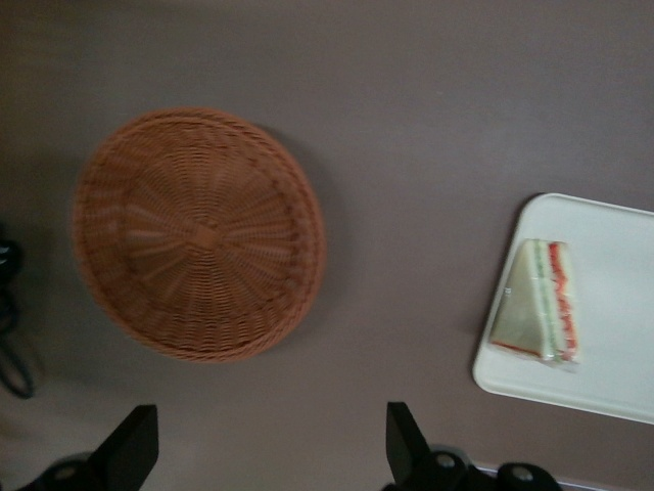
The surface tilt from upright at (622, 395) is 89°.
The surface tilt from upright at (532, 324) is 5°.
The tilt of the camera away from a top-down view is 12°.
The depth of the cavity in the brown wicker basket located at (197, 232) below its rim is 1.6 inches.
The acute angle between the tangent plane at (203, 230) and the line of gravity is 89°.
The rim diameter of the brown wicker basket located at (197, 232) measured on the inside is 10.8 inches.
